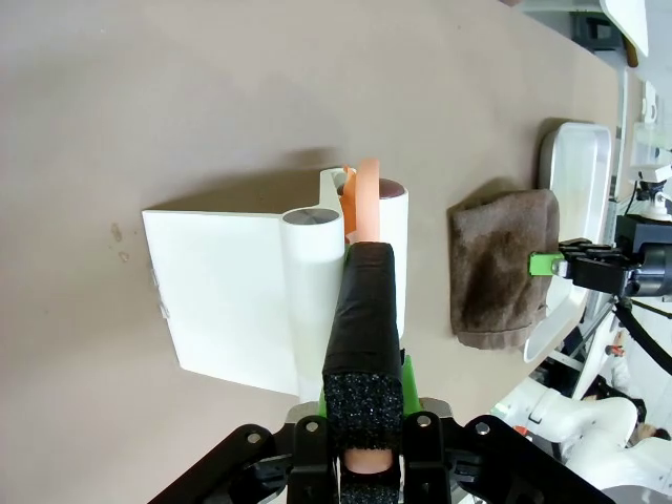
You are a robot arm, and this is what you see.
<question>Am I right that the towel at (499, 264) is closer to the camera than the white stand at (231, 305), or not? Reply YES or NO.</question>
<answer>NO</answer>
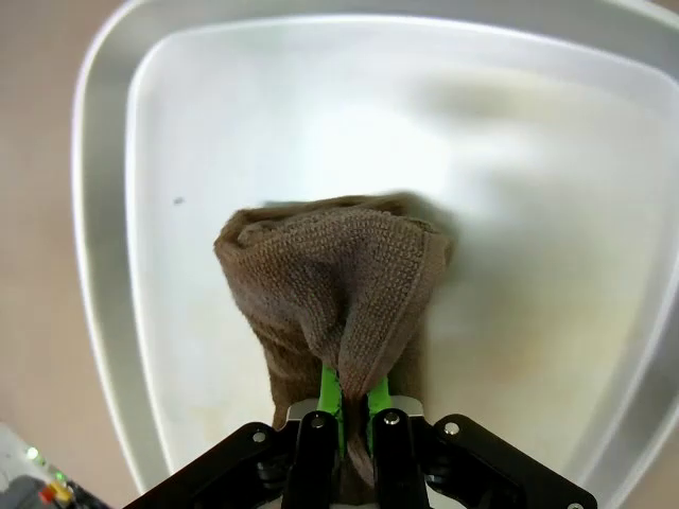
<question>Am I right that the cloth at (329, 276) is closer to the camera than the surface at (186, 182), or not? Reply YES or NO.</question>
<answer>YES</answer>
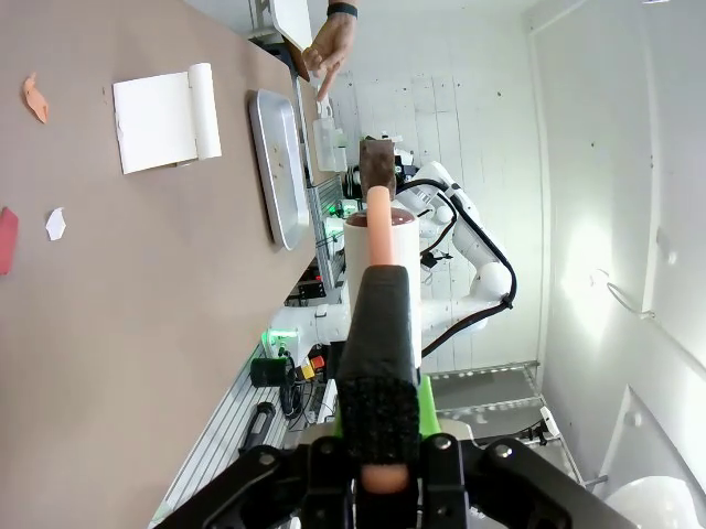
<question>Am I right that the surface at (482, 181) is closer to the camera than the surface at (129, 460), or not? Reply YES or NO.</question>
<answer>NO</answer>
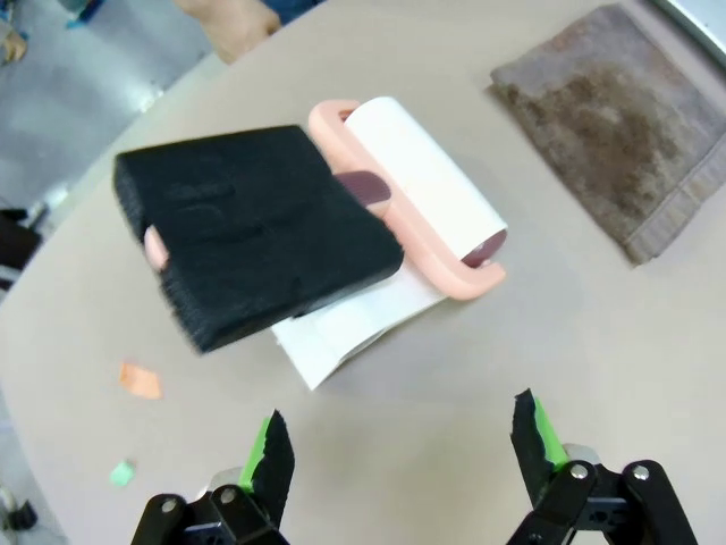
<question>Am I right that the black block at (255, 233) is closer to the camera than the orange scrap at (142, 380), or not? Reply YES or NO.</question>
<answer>YES</answer>
